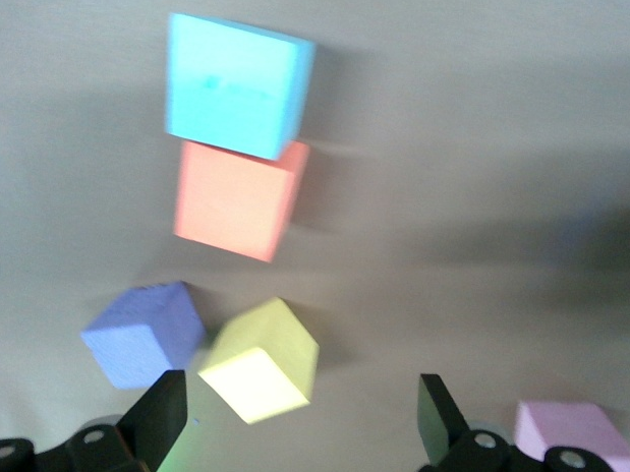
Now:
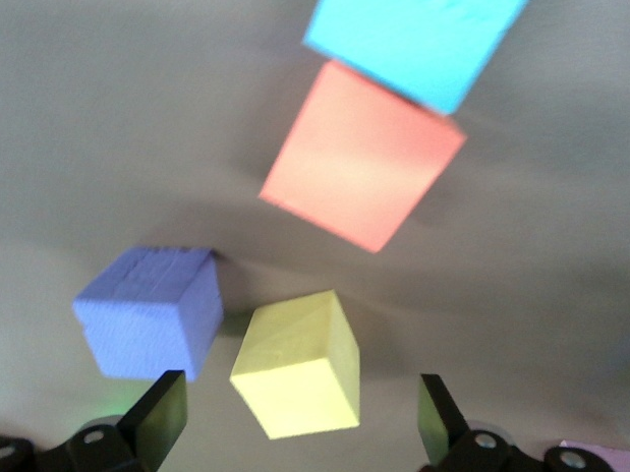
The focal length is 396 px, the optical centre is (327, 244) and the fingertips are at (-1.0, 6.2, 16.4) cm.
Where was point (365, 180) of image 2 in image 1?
[239, 213]
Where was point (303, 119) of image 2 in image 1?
[185, 180]
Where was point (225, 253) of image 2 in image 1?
[192, 283]
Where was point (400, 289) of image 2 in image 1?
[329, 287]
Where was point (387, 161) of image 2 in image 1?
[247, 197]
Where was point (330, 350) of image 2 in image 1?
[268, 343]
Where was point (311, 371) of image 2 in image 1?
[254, 360]
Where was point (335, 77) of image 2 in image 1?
[195, 150]
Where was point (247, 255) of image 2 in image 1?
[208, 281]
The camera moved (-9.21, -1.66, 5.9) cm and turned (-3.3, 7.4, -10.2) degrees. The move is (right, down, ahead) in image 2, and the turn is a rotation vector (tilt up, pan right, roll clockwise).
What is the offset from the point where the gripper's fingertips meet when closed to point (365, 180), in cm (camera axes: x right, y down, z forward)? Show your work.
In image 1: (239, 213)
Lens distortion: small
Corrected for the turn = (239, 213) rotated by (3.3, -7.4, 10.2) degrees = (192, 168)
Shift in x = 192 - 365 = -173 px
Pixels from centre = 192 - 327 = -135 px
Depth = (focal length * move right - pixels from centre * move ahead) / shift = (396 * (-9.21) - (-135) * 5.9) / (-173) = (-3647.16 - (-796.5)) / (-173) = -2850.66 / (-173) = 16.5 cm
Right of the camera = (x - centre x) * depth / focal length = (365 - 327) * 16.5 / 396 = 1.6 cm
Down from the camera = (y - centre y) * depth / focal length = (180 - 244) * 16.5 / 396 = -2.7 cm
From the fingertips = (right, down, depth) - fingertips = (1.6, -2.7, 16.5) - (-1.0, 6.2, 16.4) = (2.6, -8.9, 0.1) cm
Would closing now pinch that exact spot? no
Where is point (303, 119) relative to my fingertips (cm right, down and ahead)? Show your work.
In image 1: (185, 180)
Lens distortion: small
Corrected for the turn = (185, 180) rotated by (3.3, -7.4, 10.2) degrees = (139, 121)
Shift in x = 139 - 303 = -164 px
Pixels from centre = 139 - 327 = -188 px
Depth = (focal length * move right - pixels from centre * move ahead) / shift = (396 * (-9.21) - (-188) * 5.9) / (-164) = (-3647.16 - (-1109.2)) / (-164) = -2537.96 / (-164) = 15.5 cm
Right of the camera = (x - centre x) * depth / focal length = (303 - 327) * 15.5 / 396 = -0.9 cm
Down from the camera = (y - centre y) * depth / focal length = (119 - 244) * 15.5 / 396 = -4.9 cm
From the fingertips = (right, down, depth) - fingertips = (-0.9, -4.9, 15.5) - (-1.0, 6.2, 16.4) = (0.1, -11.1, -0.9) cm
Would closing now pinch that exact spot? no
